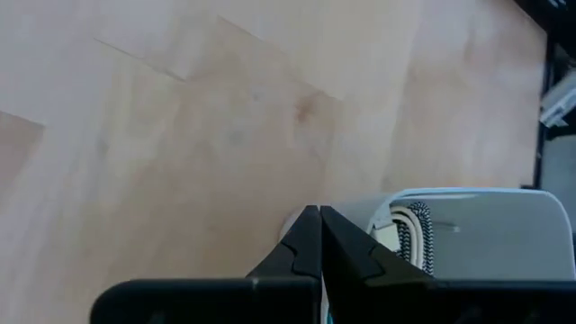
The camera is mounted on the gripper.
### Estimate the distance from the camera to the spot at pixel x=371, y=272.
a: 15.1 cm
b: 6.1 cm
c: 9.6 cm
b

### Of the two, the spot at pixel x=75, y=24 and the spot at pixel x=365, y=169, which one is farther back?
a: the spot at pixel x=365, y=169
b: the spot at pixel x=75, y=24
a

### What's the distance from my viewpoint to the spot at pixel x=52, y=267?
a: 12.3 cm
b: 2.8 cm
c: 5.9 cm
a

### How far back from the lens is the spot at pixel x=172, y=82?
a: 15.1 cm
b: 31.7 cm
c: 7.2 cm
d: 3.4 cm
a

